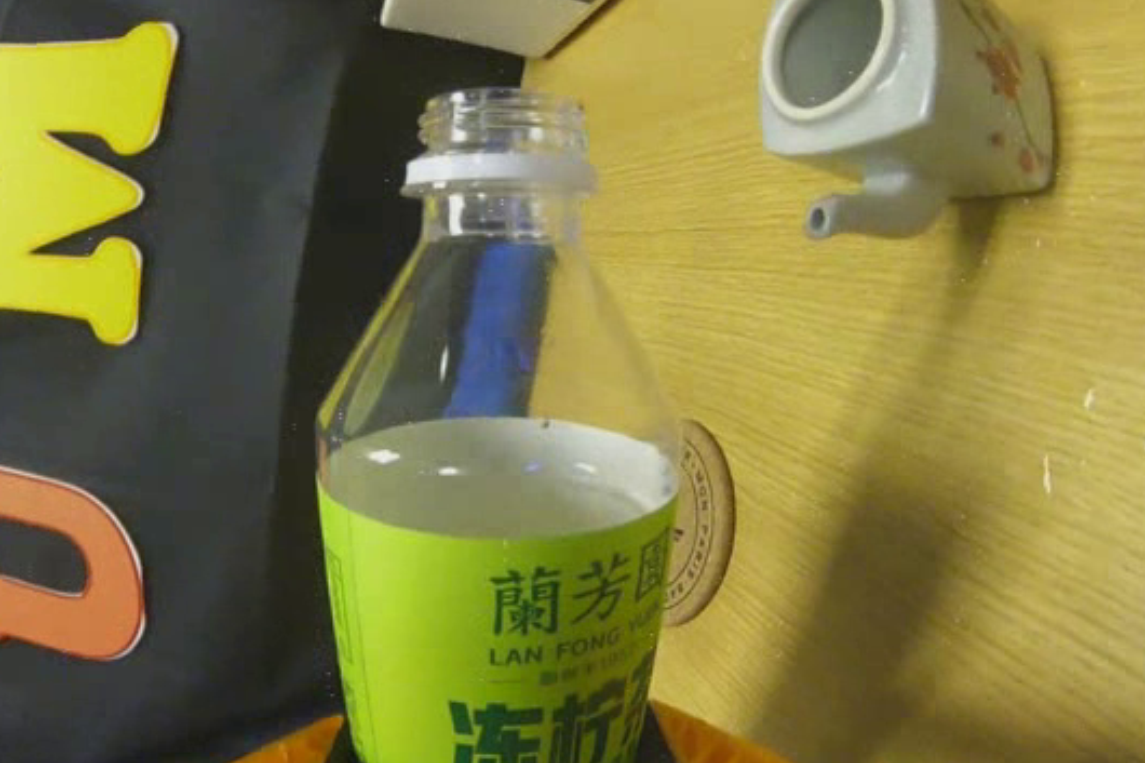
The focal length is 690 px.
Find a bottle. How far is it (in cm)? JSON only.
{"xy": [491, 431], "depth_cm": 9.6}
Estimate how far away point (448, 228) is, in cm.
10.5
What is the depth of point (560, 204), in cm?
10.5
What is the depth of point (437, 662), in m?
0.097
